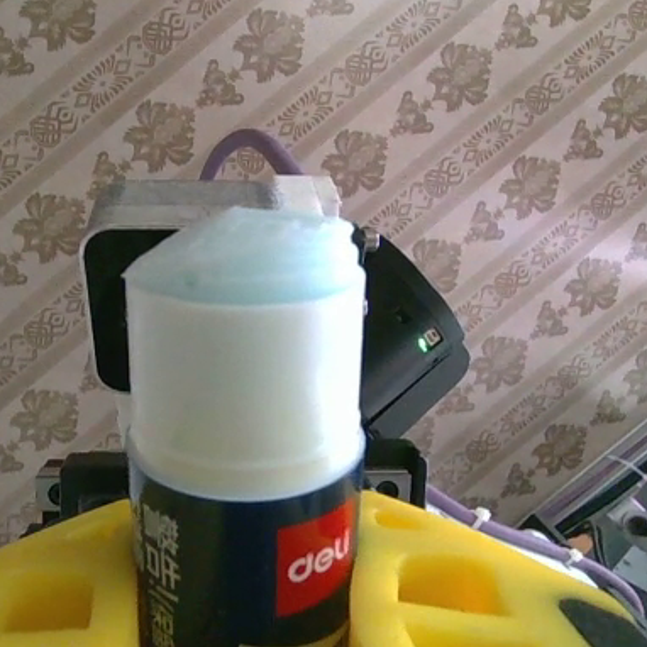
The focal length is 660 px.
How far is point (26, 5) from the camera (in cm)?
58.6
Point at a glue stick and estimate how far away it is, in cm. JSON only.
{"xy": [244, 444], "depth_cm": 6.2}
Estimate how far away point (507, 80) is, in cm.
66.9
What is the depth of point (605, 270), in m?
0.733
